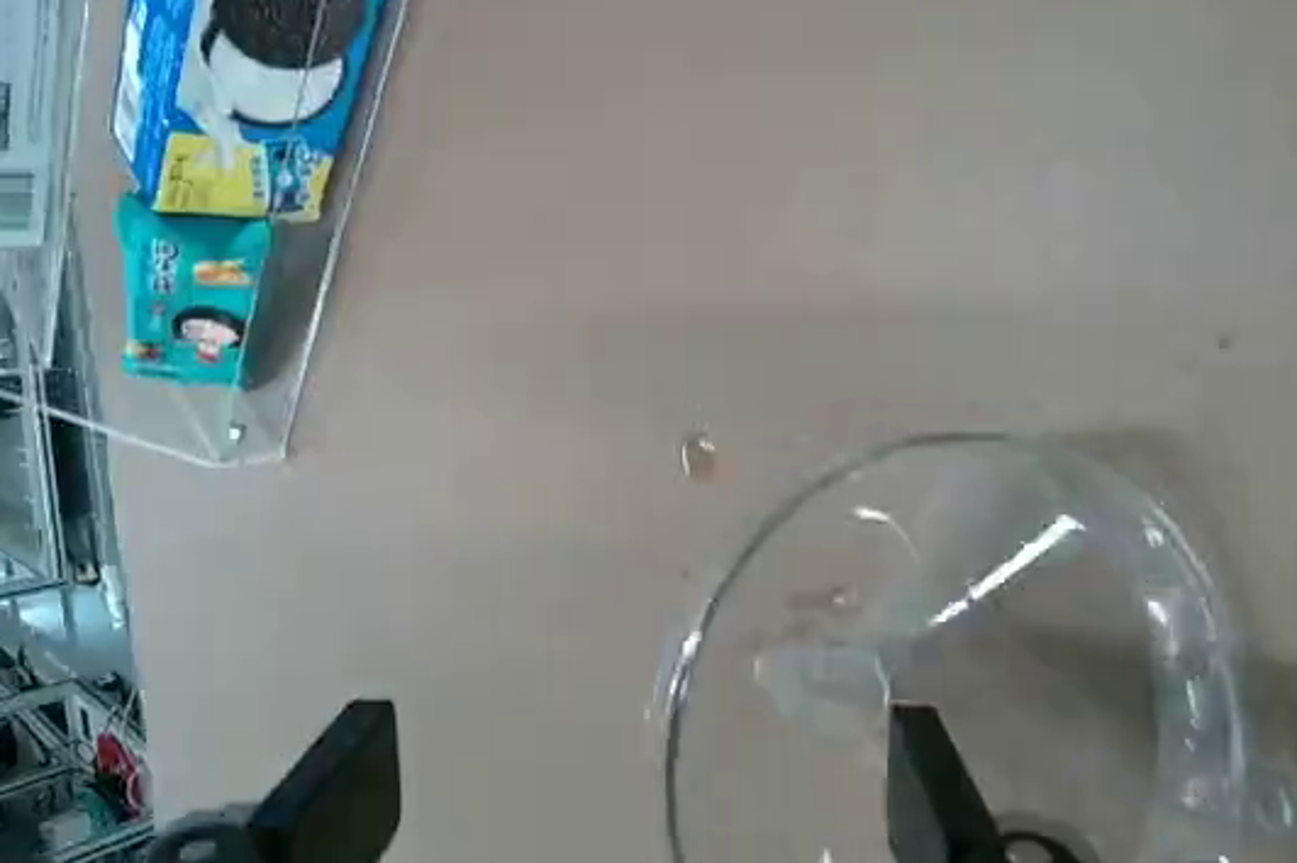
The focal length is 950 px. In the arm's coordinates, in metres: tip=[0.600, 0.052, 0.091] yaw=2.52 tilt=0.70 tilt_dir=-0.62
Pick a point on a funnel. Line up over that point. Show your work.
Funnel: at (961, 698)
Spot straight below the gripper: (922, 593)
Offset right in the image ≈ 0.011 m
Offset up in the image ≈ -0.024 m
Image right, in the arm's axes = (cos(yaw), sin(yaw)) = (cos(2.52), sin(2.52)) = (-0.813, 0.582)
Image up, in the arm's axes = (-sin(yaw), cos(yaw)) = (-0.582, -0.813)
Move = offset right × image right + offset up × image up = 0.011 × (-0.813, 0.582) + (-0.024) × (-0.582, -0.813) = (0.005, 0.026) m
New position = tip + move = (0.600, 0.052) + (0.005, 0.026) = (0.605, 0.078) m
Length of the move = √(0.005² + 0.026²) = 0.026 m
Lined up before the move (within 0.02 m)? 0.026 ≥ 0.02, so no
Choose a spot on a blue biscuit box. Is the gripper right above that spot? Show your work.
Blue biscuit box: at (279, 18)
Spot straight below the gripper: (922, 593)
Offset right in the image ≈ -0.222 m
Offset up in the image ≈ 0.166 m
Image right, in the arm's axes = (cos(yaw), sin(yaw)) = (cos(2.52), sin(2.52)) = (-0.813, 0.582)
Image up, in the arm's axes = (-sin(yaw), cos(yaw)) = (-0.582, -0.813)
Move = offset right × image right + offset up × image up = -0.222 × (-0.813, 0.582) + 0.166 × (-0.582, -0.813) = (0.084, -0.264) m
New position = tip + move = (0.600, 0.052) + (0.084, -0.264) = (0.684, -0.212) m
Length of the move = √(0.084² + (-0.264)²) = 0.277 m
Lined up (within 0.02 m)? 0.277 ≥ 0.02, so no
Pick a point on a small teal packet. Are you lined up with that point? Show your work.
Small teal packet: at (196, 293)
Spot straight below the gripper: (922, 593)
Offset right in the image ≈ -0.295 m
Offset up in the image ≈ 0.073 m
Image right, in the arm's axes = (cos(yaw), sin(yaw)) = (cos(2.52), sin(2.52)) = (-0.813, 0.582)
Image up, in the arm's axes = (-sin(yaw), cos(yaw)) = (-0.582, -0.813)
Move = offset right × image right + offset up × image up = -0.295 × (-0.813, 0.582) + 0.073 × (-0.582, -0.813) = (0.197, -0.231) m
New position = tip + move = (0.600, 0.052) + (0.197, -0.231) = (0.797, -0.179) m
Length of the move = √(0.197² + (-0.231)²) = 0.304 m
Lined up (within 0.02 m)? 0.304 ≥ 0.02, so no
